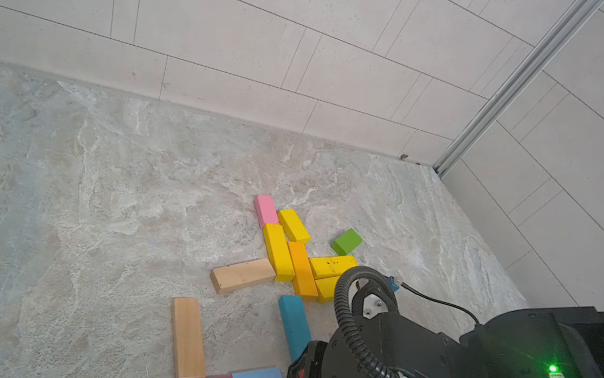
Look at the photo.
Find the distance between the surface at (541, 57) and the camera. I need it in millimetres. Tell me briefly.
The camera sees the surface at (541, 57) at a depth of 891 mm.

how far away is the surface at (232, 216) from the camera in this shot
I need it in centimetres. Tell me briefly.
The distance from the camera to the surface at (232, 216) is 53 cm.

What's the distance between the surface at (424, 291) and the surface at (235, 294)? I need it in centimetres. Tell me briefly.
Between the surface at (424, 291) and the surface at (235, 294), the distance is 35 cm.

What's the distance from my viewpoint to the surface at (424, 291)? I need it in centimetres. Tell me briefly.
The estimated depth of the surface at (424, 291) from the camera is 63 cm.

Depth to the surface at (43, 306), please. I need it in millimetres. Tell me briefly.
From the viewpoint of this photo, the surface at (43, 306) is 325 mm away.

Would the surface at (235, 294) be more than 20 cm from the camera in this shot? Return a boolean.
true

